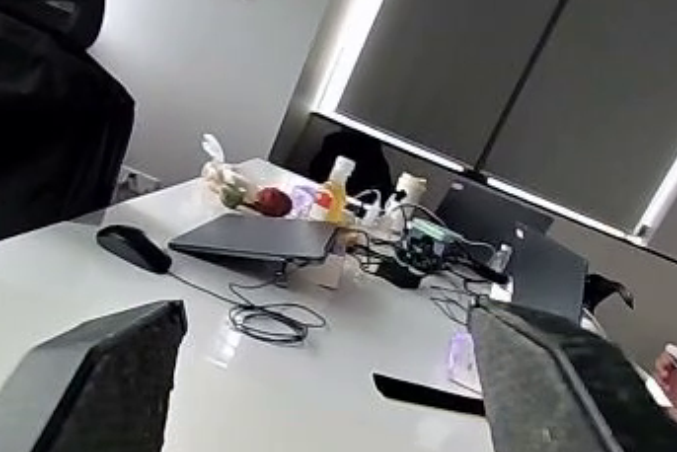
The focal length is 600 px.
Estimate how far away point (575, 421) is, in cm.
6.6
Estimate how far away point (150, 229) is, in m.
0.94
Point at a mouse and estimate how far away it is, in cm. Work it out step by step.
Location: (125, 241)
Edges: (101, 229), (170, 263)
Size in the image = sqrt((170 - 101)**2 + (263 - 229)**2) = 77 px
Physical size ~ 10.5 cm
Depth = focal length * physical size / size in the image = 600 * 10.5 / 77 = 81.8 cm
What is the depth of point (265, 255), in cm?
88.3
